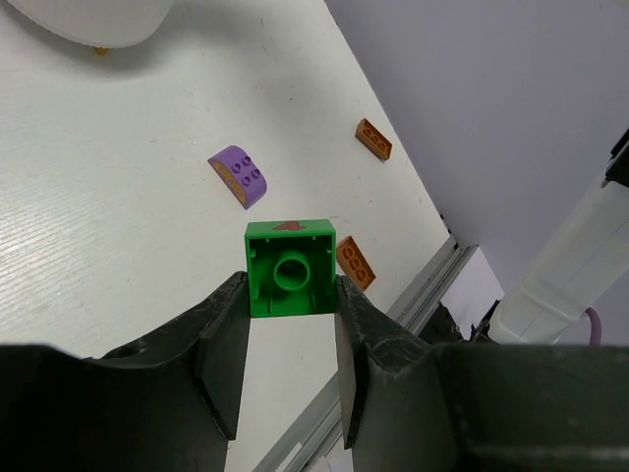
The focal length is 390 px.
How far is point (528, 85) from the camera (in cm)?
54.5
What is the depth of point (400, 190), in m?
0.597
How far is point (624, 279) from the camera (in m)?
0.580
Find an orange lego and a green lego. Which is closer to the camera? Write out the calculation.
Orange lego: pixel (350, 258), depth ≈ 47.0 cm
Green lego: pixel (291, 255), depth ≈ 14.3 cm
Compare the depths: 14.3 < 47.0
Closer: green lego
